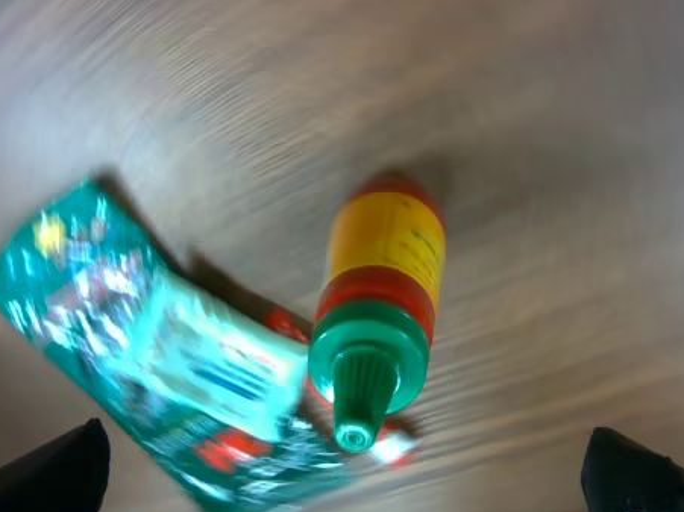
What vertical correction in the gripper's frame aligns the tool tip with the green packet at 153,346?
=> down: 4.1 inches
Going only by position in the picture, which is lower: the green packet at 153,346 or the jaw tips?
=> the jaw tips
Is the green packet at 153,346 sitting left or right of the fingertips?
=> left
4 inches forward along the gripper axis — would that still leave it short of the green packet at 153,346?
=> yes
